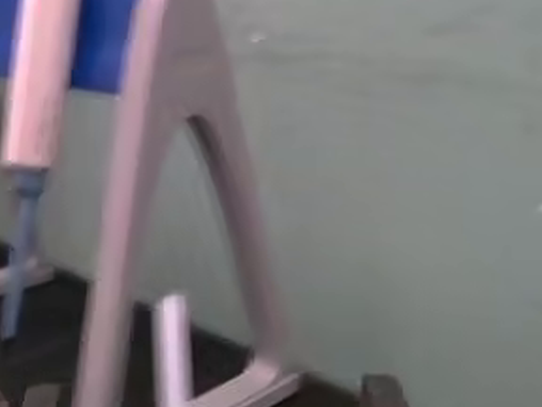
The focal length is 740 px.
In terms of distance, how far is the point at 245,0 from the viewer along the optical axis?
0.811m

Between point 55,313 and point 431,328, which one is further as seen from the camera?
point 431,328

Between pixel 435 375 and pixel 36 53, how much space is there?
54.5 cm

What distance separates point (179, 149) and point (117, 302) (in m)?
0.569

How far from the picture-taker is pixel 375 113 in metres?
0.743

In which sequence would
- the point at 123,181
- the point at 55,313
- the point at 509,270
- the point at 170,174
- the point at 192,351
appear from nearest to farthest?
the point at 123,181
the point at 192,351
the point at 55,313
the point at 509,270
the point at 170,174

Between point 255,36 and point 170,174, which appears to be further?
point 170,174

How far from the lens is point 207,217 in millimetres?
924

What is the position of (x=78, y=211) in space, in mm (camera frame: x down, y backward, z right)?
(13, -1110, -295)

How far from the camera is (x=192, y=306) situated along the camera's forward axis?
38.74 inches

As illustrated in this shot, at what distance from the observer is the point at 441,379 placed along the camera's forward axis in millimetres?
775

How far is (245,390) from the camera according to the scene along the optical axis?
466 millimetres

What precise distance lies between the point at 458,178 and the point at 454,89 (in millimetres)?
81

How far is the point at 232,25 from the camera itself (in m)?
0.832

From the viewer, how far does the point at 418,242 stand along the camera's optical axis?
0.751 meters

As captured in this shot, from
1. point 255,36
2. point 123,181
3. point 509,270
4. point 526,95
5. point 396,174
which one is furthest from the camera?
point 255,36

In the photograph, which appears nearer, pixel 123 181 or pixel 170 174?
pixel 123 181

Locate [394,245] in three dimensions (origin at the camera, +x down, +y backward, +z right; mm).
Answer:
(41, -769, 120)

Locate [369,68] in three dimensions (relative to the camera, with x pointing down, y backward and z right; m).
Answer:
(-0.132, -0.734, 0.094)

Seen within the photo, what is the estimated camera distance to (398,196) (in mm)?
751

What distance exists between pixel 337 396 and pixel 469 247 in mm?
279

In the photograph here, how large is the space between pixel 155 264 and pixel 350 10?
0.460 m

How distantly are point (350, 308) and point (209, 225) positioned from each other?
0.678ft
